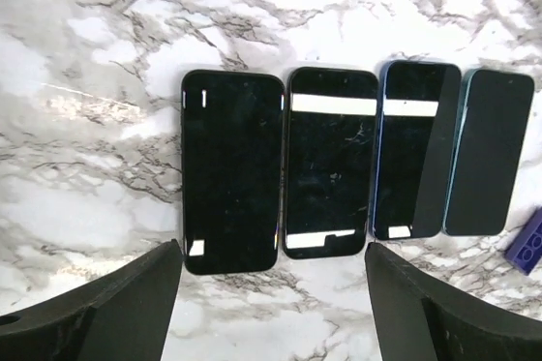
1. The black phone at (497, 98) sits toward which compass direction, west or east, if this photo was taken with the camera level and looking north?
east
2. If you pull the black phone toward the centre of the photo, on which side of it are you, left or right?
left
